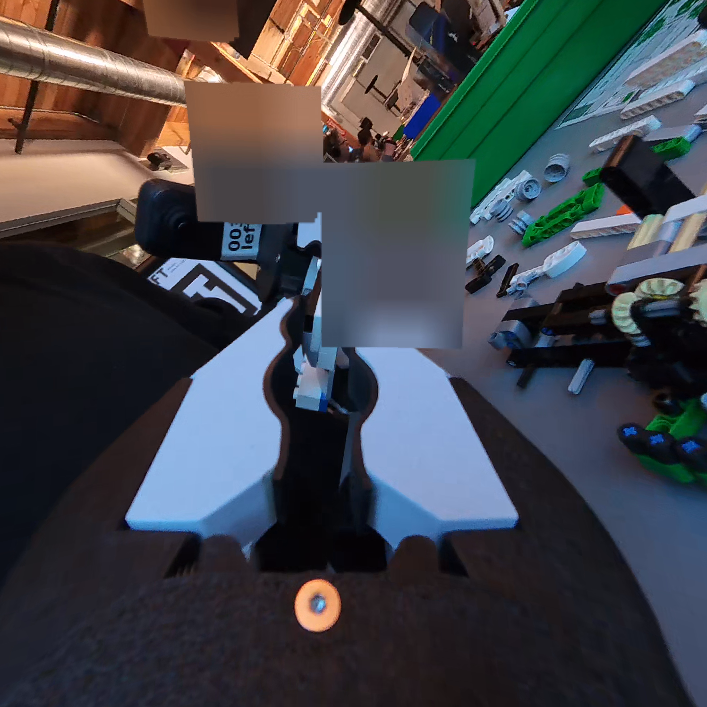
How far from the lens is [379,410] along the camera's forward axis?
8.6 cm

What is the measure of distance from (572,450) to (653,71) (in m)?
0.291

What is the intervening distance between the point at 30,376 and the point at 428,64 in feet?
9.347

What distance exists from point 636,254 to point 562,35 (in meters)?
0.417

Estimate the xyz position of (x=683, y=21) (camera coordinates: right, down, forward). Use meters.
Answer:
(0.273, -0.279, 0.335)

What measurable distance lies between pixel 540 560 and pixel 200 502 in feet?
0.182

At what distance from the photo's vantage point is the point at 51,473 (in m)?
0.225

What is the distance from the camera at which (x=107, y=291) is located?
0.332m

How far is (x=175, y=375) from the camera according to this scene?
1.010 ft

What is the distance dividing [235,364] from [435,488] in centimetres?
5.7

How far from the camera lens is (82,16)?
109.59 inches

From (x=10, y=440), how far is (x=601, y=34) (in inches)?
24.89

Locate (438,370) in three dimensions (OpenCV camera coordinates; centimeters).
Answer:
(2.1, 0.4, 9.9)

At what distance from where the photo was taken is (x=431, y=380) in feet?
0.314

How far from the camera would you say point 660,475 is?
5.36 inches

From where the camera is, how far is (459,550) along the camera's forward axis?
2.45 inches

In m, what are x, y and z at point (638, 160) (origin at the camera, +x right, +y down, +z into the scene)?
(0.095, -0.066, 0.136)

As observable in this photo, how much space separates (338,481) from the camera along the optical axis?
1.116ft
